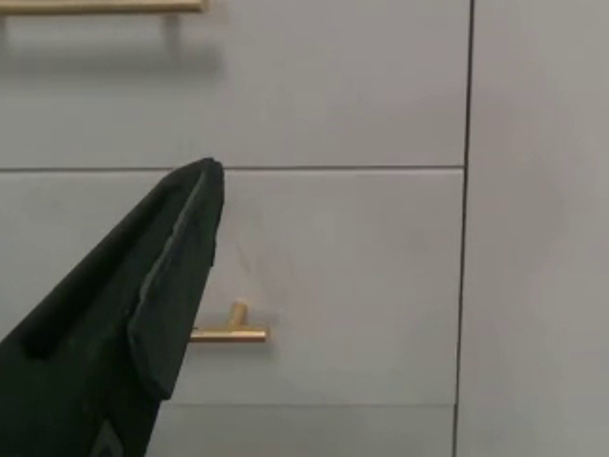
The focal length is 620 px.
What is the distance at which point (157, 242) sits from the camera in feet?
0.342

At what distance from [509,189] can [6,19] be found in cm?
30.3

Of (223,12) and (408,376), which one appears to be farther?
(408,376)

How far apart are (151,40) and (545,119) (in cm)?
23.0

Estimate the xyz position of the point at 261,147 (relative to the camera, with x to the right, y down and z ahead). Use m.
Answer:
(-0.024, -0.049, 0.385)

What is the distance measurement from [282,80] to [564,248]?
0.215m

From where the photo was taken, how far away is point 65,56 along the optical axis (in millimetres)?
370

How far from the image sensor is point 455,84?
34.9 centimetres

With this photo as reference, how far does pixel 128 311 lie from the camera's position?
9.3cm

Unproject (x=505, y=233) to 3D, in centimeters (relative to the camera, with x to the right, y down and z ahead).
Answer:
(13.3, 0.4, 40.0)

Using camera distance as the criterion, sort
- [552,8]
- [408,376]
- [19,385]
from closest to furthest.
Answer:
[19,385]
[552,8]
[408,376]

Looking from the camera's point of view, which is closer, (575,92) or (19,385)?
(19,385)

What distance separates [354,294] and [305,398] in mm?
122

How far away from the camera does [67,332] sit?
0.294 feet

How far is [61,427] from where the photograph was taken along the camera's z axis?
78 mm

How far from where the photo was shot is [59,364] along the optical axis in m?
0.084

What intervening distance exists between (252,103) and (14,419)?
0.308 metres

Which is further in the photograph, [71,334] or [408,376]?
[408,376]

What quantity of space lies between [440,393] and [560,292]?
5.28 inches

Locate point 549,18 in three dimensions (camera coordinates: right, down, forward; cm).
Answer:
(13.3, -11.5, 31.8)

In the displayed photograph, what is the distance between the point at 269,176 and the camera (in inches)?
15.58

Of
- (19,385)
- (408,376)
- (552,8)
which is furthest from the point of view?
(408,376)

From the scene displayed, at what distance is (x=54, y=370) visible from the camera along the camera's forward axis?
8.4 centimetres
